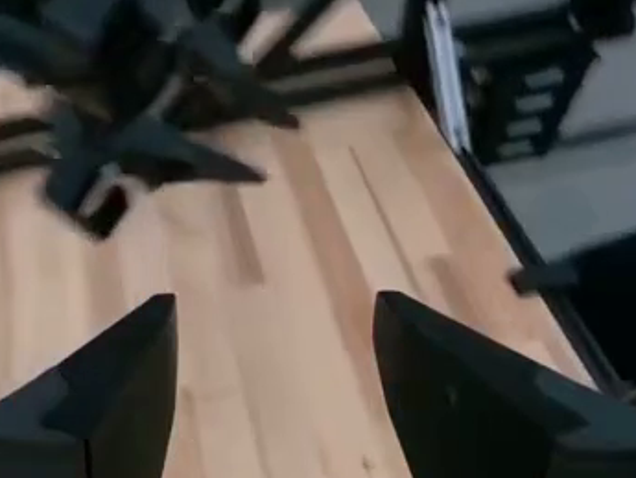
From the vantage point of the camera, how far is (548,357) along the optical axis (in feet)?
1.726

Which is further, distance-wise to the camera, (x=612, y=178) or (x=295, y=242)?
(x=612, y=178)

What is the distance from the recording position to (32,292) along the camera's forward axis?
53.7cm

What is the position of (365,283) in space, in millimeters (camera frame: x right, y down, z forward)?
(41, 40, 559)

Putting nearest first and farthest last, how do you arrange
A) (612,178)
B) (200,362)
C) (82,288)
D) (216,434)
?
1. (216,434)
2. (200,362)
3. (82,288)
4. (612,178)

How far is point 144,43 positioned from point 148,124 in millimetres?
49

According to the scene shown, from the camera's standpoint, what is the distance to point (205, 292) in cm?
54.6

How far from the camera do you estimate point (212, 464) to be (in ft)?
1.513

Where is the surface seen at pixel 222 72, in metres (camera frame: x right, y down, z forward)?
(-0.054, -0.093, 0.328)

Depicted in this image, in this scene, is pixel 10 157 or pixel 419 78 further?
pixel 419 78

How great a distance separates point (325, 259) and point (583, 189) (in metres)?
1.259

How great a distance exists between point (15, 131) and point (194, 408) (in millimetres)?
390

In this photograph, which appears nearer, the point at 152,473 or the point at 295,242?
the point at 152,473

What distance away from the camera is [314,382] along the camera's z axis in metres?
0.503

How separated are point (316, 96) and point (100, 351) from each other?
64.9 cm

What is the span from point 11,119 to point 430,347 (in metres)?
0.690

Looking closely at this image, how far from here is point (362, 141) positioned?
662mm

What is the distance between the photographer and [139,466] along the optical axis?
0.252ft

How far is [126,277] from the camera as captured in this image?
551mm

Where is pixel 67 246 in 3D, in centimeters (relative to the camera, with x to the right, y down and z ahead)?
(-25.1, 0.8, 56.9)

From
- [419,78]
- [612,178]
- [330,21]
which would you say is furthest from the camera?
[612,178]

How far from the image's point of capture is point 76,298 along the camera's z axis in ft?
1.756

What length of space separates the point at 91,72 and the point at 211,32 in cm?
7.0
